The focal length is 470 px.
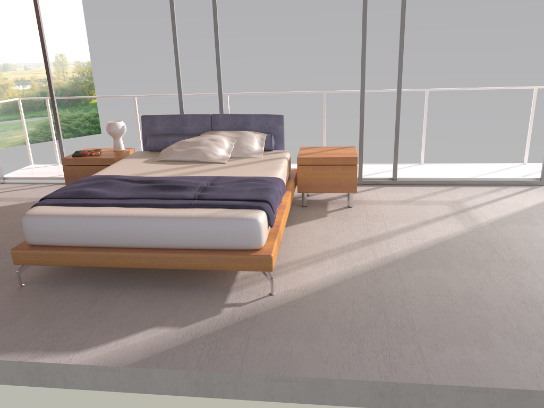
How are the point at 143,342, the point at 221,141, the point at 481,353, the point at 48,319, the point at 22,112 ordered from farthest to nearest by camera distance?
the point at 22,112
the point at 221,141
the point at 48,319
the point at 143,342
the point at 481,353

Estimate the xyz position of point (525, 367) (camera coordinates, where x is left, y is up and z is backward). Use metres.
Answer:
(-1.35, -0.87, -2.52)

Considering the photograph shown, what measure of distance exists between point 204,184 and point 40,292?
4.84ft

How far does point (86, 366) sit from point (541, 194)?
195 inches

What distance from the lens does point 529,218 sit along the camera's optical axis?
15.1 feet

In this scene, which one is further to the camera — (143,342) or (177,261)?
(177,261)

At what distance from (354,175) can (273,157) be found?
0.86m

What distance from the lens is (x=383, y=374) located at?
2503 millimetres

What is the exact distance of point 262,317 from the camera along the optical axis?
3.06 m

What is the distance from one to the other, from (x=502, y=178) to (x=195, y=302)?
423cm

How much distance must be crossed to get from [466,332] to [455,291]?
51cm

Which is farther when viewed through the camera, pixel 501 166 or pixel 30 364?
pixel 501 166

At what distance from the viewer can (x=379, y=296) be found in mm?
3277

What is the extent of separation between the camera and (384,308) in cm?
312

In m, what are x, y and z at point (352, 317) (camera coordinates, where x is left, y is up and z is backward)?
(-0.52, -0.73, -3.03)

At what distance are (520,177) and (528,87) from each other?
4.02 ft

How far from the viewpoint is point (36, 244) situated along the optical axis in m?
3.52

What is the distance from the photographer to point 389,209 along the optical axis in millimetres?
4976

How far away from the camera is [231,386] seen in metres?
2.58

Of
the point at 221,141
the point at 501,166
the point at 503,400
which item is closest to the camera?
the point at 503,400

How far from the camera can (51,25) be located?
21913 millimetres

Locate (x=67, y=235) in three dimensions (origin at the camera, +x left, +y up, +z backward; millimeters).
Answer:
(1495, -227, -3438)
